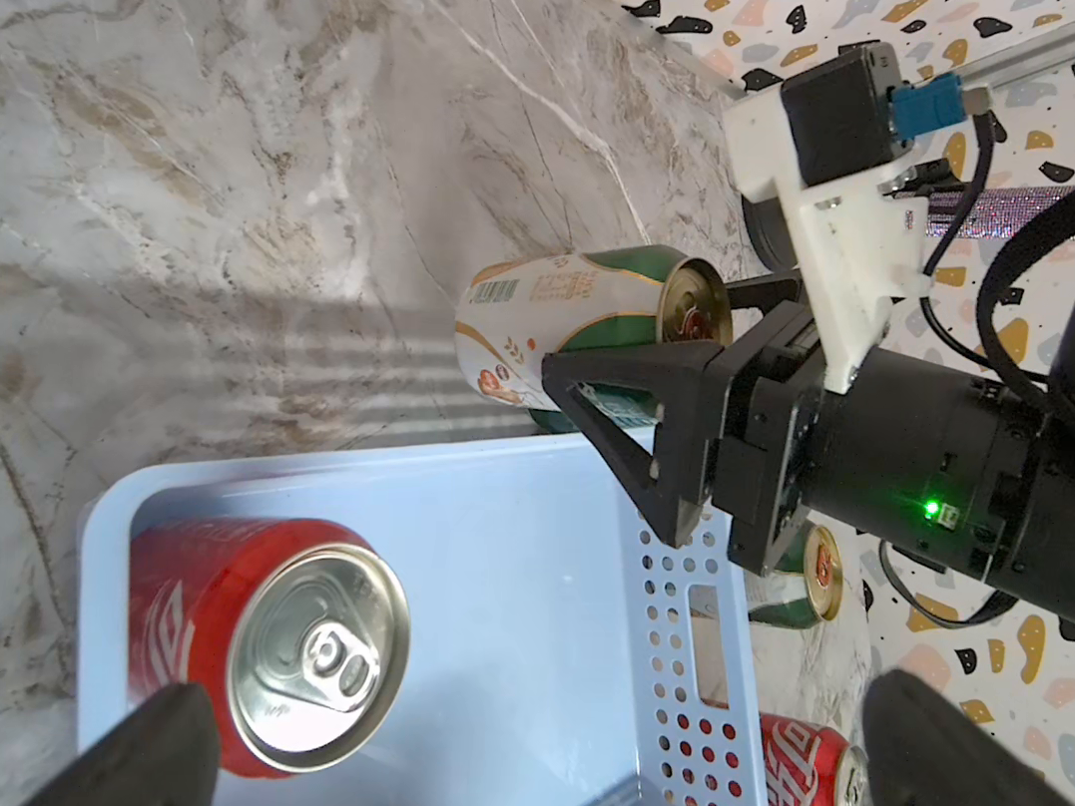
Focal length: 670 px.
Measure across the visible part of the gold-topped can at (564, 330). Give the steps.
Real span ≈ 11.7 cm
Endpoints: (456, 346), (730, 308)
Span in the image = √((730 - 456)² + (346 - 308)²) = 277 px
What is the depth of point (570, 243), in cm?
46.8
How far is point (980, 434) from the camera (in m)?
0.186
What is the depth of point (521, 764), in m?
0.365
